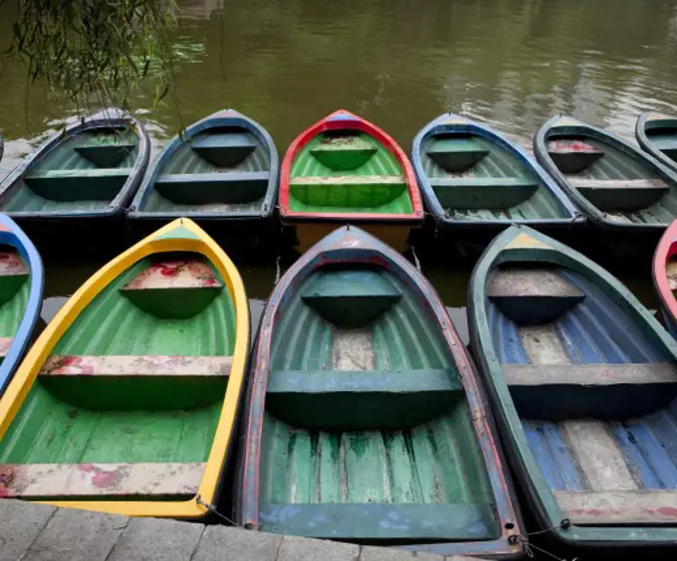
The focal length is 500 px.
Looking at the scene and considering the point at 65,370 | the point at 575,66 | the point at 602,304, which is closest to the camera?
the point at 65,370

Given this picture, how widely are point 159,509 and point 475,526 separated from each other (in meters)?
1.45

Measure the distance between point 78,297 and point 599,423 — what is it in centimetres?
369

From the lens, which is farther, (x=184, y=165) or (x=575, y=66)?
(x=575, y=66)

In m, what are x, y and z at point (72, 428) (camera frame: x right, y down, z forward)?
(-1.66, 0.92, 3.12)

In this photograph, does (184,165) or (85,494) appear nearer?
(85,494)

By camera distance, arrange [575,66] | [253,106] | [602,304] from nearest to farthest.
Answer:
[602,304] → [253,106] → [575,66]

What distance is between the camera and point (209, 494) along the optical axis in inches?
91.5

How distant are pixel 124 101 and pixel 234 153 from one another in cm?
434

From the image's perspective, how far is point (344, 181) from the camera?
545 centimetres

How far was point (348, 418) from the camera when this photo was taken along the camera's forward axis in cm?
312

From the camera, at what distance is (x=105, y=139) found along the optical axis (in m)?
6.60

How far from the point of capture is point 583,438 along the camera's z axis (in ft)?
10.7

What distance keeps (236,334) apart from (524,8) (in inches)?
864

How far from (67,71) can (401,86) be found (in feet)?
33.2

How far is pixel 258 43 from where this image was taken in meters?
14.3

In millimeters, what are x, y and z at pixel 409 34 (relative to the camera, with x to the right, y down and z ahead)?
(2296, -7947, 16125)

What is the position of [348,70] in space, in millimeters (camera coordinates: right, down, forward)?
(259, -5225, 12406)

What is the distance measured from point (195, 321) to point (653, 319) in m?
3.38

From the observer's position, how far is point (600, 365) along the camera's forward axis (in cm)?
319

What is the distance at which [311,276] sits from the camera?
13.2ft

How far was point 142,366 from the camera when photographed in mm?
3131

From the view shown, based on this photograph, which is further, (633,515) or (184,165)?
(184,165)
